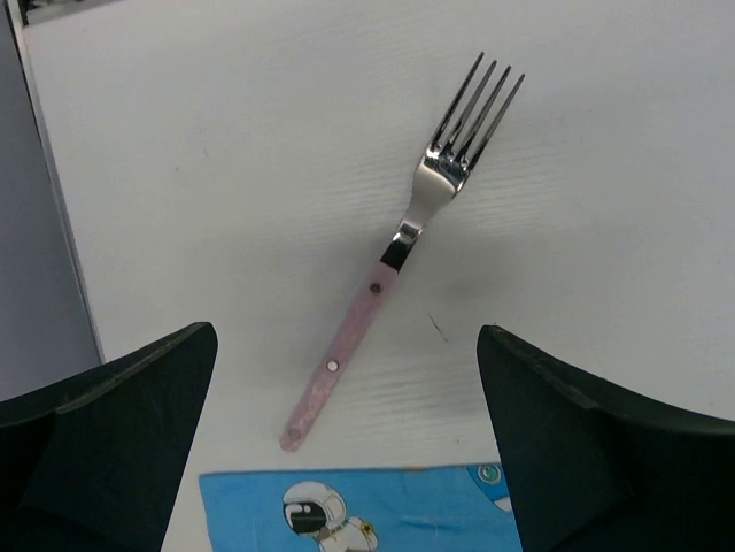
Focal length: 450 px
Find the distance between the dinner table seen at x=207, y=138 and the camera. I need it in cm. Roughly is fine.
23

Which one is closer to the lens, the spot at x=438, y=50 or the spot at x=144, y=418, in this image?
spot at x=144, y=418

Which is further off, the spot at x=561, y=439 or the fork seen at x=402, y=247?
fork seen at x=402, y=247

Given 9 cm, is the spot at x=464, y=63 nearer the camera than that? Yes or no?
No.

How far does the camera sit from the spot at x=79, y=79 in cm? Roughly is fine.
24

Report the point-to-point distance between the dinner table seen at x=207, y=138 and the fork seen at x=402, y=247. I need it in cm. Roughly is fine.
12

How far from the camera would you say the spot at x=123, y=97 is in cm? Roughly is fine.
24

What distance is the spot at x=485, y=499 from the camera at in cm? Roughly is fine.
23

